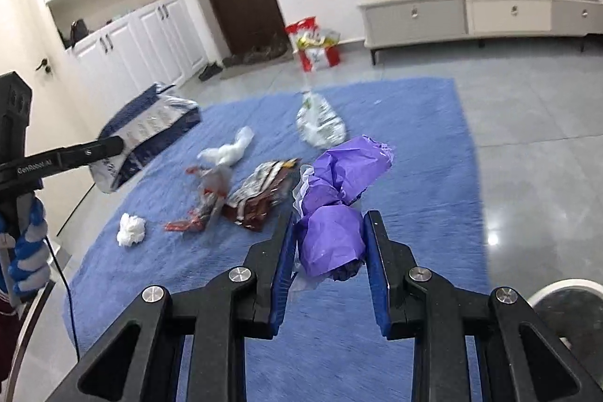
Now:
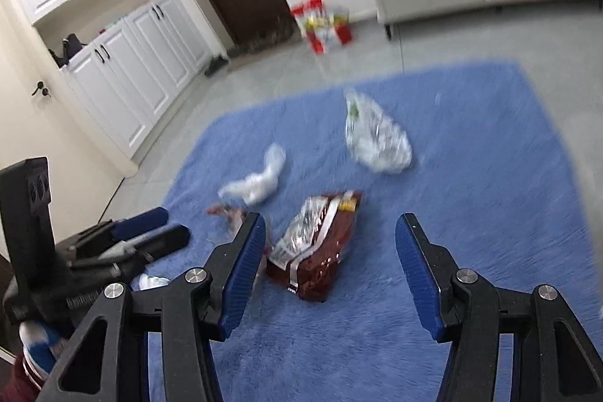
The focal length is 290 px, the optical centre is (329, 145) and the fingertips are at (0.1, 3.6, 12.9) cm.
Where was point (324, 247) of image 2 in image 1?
[266, 191]
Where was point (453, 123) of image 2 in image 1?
[385, 118]
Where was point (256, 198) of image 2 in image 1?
[225, 162]
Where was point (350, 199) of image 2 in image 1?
[291, 161]
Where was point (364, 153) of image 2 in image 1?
[308, 132]
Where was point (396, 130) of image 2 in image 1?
[337, 120]
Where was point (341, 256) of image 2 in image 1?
[278, 199]
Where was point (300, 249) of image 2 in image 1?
[249, 194]
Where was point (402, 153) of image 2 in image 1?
[337, 134]
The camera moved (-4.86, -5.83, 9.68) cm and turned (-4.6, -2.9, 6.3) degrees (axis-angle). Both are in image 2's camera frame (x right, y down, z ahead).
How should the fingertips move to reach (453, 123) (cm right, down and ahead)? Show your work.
In image 1: (385, 118)
Lens distortion: too large to triangulate
Depth by eye ≈ 32.4 cm
Right of the camera ≈ 14.8 cm
Down from the camera ≈ -2.7 cm
Offset = (right, down, depth) - fingertips = (14.8, -2.7, 32.4) - (0.1, 3.6, 12.9) = (14.7, -6.3, 19.5) cm
Would the fingertips close on that exact spot? no
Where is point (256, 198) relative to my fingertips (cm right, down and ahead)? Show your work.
In image 1: (225, 162)
Lens distortion: small
With the camera's turn undone = (225, 162) rotated by (4.6, 2.9, -6.3) degrees = (243, 149)
Disparity in y = 149 - 198 = -49 px
Pixels from centre = 149 - 145 = 4 px
Depth = (focal length * move down - pixels from centre * move ahead) / disparity = (290 * (-5.83) - 4 * 9.68) / (-49) = (-1690.7 - 38.72) / (-49) = -1729.42 / (-49) = 35.3 cm
Right of the camera ≈ -9.2 cm
Down from the camera ≈ 6.7 cm
Offset = (right, down, depth) - fingertips = (-9.2, 6.7, 35.3) - (0.1, 3.6, 12.9) = (-9.3, 3.1, 22.4) cm
Would the fingertips close on that exact spot? no
